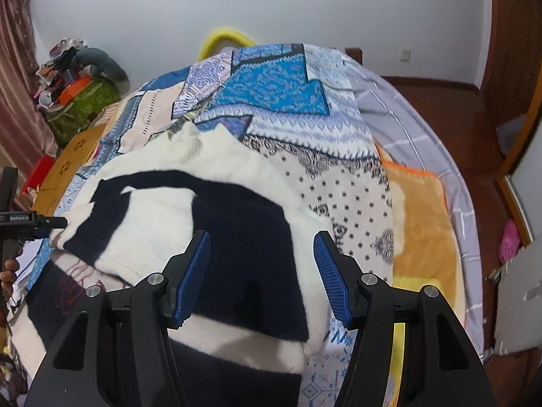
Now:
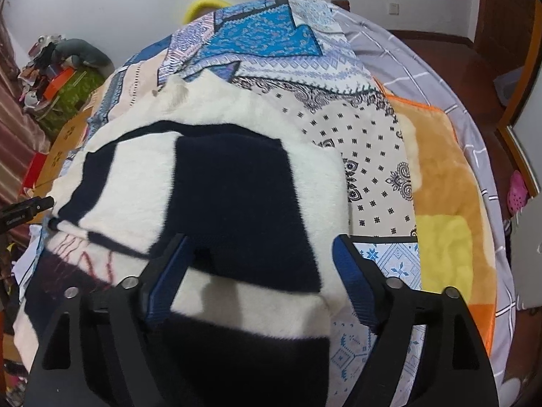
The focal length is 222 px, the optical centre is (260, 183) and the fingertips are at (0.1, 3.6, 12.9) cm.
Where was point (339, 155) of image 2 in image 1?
[330, 225]
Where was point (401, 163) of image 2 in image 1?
[386, 230]
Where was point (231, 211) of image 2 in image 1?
[234, 273]
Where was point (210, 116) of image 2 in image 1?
[220, 174]
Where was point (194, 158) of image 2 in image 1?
[207, 219]
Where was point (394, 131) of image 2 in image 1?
[385, 199]
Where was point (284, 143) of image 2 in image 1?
[285, 212]
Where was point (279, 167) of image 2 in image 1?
[276, 236]
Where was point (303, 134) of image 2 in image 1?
[301, 198]
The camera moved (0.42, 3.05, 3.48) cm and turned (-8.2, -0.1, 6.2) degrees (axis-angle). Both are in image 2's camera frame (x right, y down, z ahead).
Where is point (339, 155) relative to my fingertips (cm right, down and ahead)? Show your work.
Same point in image 1: (330, 225)
Lens distortion: too large to triangulate
Estimated depth ≈ 20.8 cm
Right of the camera ≈ 7.9 cm
Down from the camera ≈ -2.7 cm
Offset = (right, down, depth) - fingertips = (7.9, -2.7, 20.8) - (0.1, 3.6, 12.9) = (7.8, -6.3, 7.9) cm
Between the fingers? no
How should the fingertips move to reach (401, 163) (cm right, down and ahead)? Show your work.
Same point in image 1: (386, 230)
Lens distortion: too large to triangulate
Estimated depth ≈ 22.6 cm
Right of the camera ≈ 16.9 cm
Down from the camera ≈ -2.3 cm
Offset = (right, down, depth) - fingertips = (16.9, -2.3, 22.6) - (0.1, 3.6, 12.9) = (16.8, -5.9, 9.7) cm
Between the fingers? no
